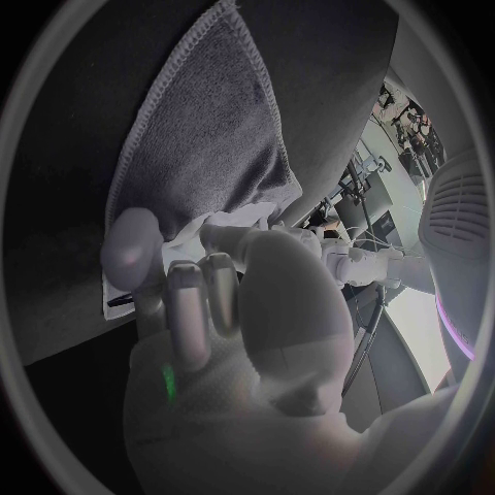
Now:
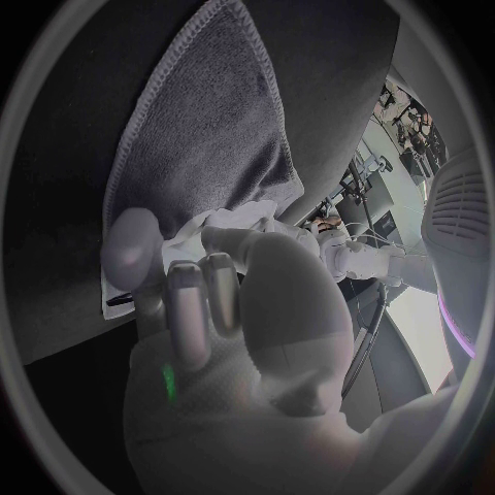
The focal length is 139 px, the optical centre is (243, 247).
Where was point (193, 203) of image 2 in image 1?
[192, 207]
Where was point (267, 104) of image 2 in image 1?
[264, 111]
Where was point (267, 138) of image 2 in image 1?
[264, 143]
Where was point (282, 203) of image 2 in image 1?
[280, 205]
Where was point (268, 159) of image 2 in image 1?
[265, 163]
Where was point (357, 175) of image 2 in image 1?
[356, 176]
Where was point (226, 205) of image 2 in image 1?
[225, 208]
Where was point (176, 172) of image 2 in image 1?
[176, 178]
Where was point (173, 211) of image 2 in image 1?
[173, 215]
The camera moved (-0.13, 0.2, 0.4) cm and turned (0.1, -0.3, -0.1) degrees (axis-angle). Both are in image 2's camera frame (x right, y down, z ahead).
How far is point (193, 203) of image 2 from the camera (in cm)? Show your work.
Same point in image 1: (192, 207)
Lens distortion: too large to triangulate
Estimated depth ≈ 11.2 cm
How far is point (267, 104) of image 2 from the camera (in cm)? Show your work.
Same point in image 1: (264, 111)
Lens distortion: too large to triangulate
Estimated depth ≈ 7.1 cm
